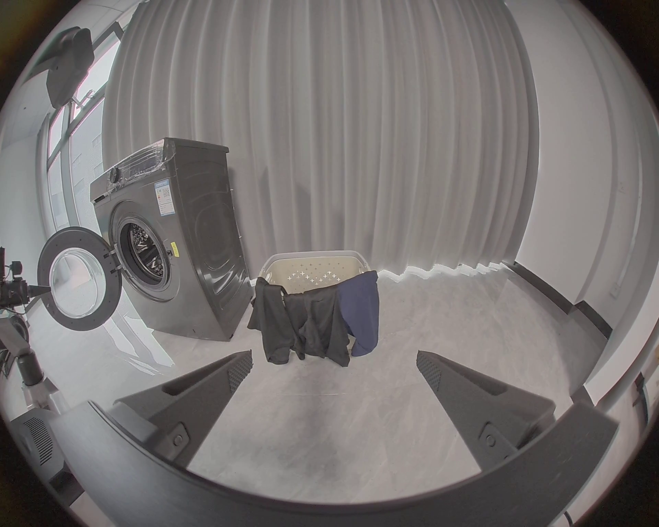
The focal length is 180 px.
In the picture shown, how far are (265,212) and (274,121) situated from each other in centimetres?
51.0

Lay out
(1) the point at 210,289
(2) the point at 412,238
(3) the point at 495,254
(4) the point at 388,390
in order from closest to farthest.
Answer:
(4) the point at 388,390 < (1) the point at 210,289 < (2) the point at 412,238 < (3) the point at 495,254

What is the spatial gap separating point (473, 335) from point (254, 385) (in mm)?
999

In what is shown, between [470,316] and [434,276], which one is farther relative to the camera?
[434,276]

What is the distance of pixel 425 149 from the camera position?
827mm

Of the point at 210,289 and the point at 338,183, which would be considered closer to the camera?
the point at 210,289

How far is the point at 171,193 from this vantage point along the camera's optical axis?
15.97 inches

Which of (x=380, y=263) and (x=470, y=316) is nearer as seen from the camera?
(x=470, y=316)

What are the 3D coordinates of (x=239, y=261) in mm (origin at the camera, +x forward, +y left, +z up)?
(872, 469, 7)

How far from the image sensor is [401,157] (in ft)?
2.881

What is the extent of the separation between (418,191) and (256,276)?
1.143m

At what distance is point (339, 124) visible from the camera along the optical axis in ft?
2.546

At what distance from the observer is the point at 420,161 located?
84.5 cm

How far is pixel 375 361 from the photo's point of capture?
0.647 metres

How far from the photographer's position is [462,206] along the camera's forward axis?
1009mm

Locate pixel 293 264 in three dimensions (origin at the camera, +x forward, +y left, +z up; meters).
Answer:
(0.756, 0.155, -0.006)

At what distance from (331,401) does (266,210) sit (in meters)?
0.983

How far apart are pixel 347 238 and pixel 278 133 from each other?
0.702 meters

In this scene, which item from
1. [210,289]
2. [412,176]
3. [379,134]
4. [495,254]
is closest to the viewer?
[210,289]

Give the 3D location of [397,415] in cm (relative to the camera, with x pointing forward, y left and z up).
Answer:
(45.0, -22.0, -49.5)

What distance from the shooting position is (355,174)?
2.968ft

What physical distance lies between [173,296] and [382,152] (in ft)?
3.942

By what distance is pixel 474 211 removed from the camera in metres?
1.005
